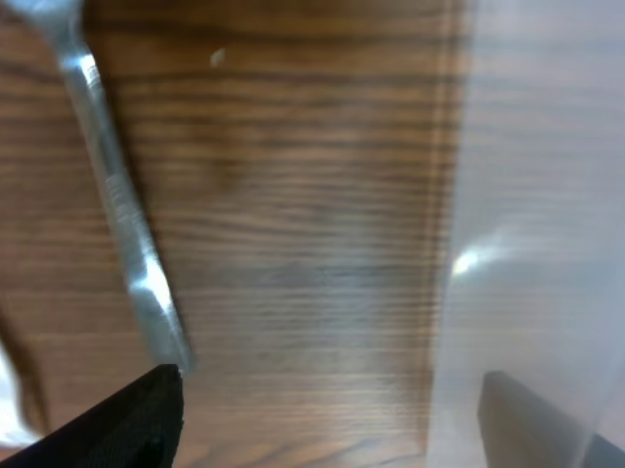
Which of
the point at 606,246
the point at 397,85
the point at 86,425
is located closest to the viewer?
the point at 86,425

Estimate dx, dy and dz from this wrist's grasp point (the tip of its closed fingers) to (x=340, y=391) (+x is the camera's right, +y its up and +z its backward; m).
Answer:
(0.007, -0.028, -0.069)

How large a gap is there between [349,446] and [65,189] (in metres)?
0.147

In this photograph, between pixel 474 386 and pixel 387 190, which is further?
pixel 474 386

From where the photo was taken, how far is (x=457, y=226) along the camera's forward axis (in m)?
0.128

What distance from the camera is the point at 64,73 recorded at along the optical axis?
0.355 ft

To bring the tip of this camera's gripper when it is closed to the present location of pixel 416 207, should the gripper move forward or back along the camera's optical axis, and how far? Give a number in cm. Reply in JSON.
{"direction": "forward", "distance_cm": 3.0}

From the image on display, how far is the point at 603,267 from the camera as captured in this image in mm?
133

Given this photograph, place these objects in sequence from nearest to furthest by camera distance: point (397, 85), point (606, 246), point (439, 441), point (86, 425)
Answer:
point (86, 425) → point (397, 85) → point (606, 246) → point (439, 441)

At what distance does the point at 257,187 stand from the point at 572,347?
0.412ft

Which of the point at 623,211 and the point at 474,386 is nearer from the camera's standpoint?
the point at 623,211

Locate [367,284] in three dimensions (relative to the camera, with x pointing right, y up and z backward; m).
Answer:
(0.018, -0.017, -0.139)

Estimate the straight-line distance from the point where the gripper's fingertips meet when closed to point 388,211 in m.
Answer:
0.054

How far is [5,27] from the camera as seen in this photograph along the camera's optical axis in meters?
0.104

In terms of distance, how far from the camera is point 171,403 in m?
0.090

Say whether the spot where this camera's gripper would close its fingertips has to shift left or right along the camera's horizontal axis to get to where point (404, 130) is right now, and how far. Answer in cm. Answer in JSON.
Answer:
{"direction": "right", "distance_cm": 2.0}

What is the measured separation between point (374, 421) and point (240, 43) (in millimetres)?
149

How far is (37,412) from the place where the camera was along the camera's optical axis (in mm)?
171

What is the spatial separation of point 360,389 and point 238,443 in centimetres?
6.0

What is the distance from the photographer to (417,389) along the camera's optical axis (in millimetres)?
163

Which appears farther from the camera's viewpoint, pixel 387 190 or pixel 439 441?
pixel 439 441

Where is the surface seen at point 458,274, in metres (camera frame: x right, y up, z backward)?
(0.048, -0.013, -0.136)

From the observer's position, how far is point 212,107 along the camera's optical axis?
112 millimetres

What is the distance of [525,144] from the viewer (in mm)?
115

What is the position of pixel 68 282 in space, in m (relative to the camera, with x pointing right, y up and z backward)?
(-0.078, -0.016, -0.140)

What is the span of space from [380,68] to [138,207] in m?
0.079

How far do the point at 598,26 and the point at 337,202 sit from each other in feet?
0.262
